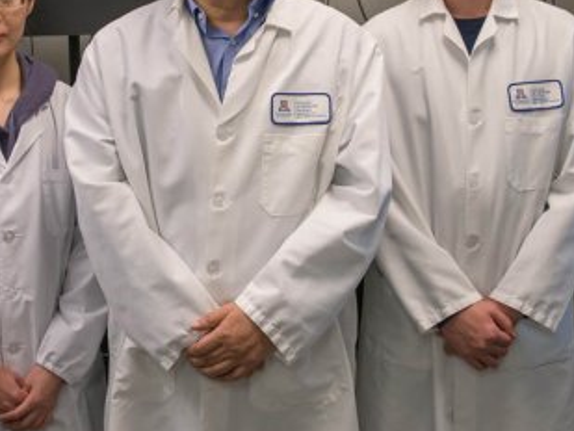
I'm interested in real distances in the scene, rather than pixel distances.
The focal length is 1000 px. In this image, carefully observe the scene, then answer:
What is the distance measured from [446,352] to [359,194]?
0.39 meters

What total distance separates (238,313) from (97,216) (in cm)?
26

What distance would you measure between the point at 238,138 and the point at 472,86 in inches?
18.0

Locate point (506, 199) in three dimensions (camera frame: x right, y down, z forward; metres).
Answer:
(0.38, -0.03, 1.74)

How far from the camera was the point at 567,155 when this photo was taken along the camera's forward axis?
1.75 m

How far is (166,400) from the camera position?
158 centimetres

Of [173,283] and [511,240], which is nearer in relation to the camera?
[173,283]

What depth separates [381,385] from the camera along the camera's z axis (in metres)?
1.77

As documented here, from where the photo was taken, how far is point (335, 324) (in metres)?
1.58

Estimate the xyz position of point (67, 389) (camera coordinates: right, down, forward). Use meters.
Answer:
(-0.37, 0.29, 1.69)

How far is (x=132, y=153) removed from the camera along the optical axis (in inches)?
60.9

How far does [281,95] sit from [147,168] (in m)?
0.24

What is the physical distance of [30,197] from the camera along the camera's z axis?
164 cm

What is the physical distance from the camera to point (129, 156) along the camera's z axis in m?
1.54

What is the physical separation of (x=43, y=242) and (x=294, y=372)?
1.55ft

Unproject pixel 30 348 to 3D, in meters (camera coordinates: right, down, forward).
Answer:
(-0.43, 0.22, 1.67)

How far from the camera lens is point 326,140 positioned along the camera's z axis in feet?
5.10

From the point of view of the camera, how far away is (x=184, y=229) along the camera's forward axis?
154 cm

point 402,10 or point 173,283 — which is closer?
point 173,283

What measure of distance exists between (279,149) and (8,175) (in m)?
0.46
